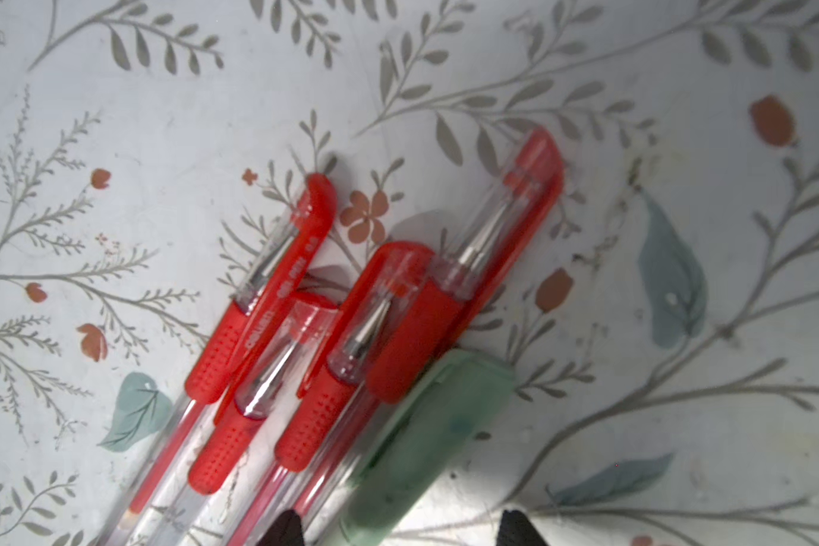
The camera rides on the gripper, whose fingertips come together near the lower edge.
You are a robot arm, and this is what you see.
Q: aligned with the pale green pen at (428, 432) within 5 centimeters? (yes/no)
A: Yes.
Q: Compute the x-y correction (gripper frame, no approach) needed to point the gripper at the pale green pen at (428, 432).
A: 0.5 centimeters right, 2.1 centimeters up.
